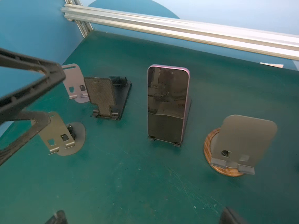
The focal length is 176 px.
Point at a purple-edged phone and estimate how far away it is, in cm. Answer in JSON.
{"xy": [168, 104], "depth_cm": 32.2}
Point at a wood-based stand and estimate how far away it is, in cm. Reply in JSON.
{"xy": [238, 137], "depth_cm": 26.7}
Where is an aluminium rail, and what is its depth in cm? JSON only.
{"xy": [213, 33], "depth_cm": 39.6}
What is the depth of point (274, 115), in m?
0.365
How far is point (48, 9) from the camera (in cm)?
53.6
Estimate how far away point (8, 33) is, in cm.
45.9
